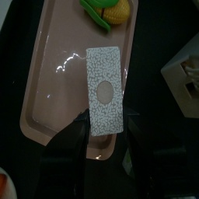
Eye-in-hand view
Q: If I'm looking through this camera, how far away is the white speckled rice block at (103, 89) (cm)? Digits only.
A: 12.6
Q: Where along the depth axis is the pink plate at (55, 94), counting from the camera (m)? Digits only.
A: 0.209
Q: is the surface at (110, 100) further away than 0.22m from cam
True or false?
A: false
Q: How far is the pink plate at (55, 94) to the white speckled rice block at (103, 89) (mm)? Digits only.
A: 115
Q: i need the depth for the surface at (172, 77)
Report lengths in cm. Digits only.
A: 20.0
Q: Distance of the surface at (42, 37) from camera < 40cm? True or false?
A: true
